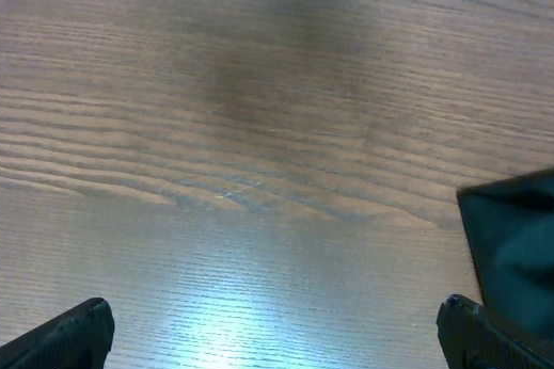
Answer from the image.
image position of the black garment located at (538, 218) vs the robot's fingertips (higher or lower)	Higher.
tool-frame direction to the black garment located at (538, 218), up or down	Down.
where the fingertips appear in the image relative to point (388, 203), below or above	Below.
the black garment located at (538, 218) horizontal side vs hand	Right.
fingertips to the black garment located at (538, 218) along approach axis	7.4 in.
